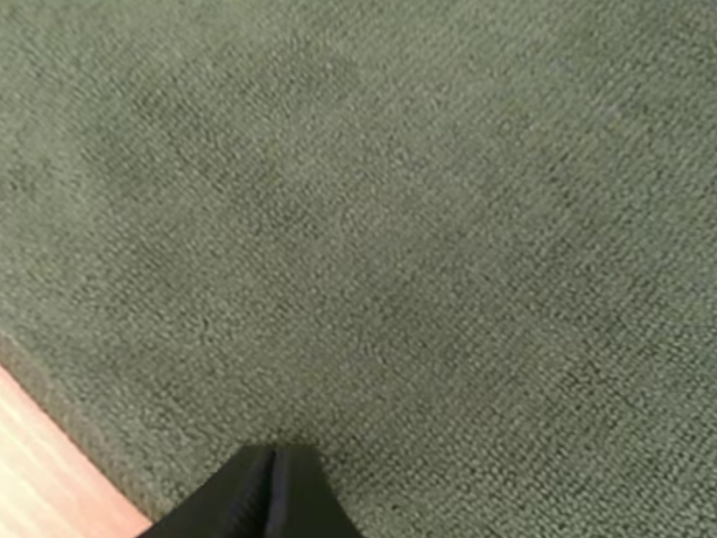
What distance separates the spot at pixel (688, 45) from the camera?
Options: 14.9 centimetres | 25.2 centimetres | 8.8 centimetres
14.9 centimetres
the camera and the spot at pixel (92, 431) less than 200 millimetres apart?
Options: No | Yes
Yes
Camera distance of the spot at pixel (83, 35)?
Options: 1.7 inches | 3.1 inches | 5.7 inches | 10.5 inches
5.7 inches
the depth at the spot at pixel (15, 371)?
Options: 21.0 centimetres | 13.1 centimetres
13.1 centimetres
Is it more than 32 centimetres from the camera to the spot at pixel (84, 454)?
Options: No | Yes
No
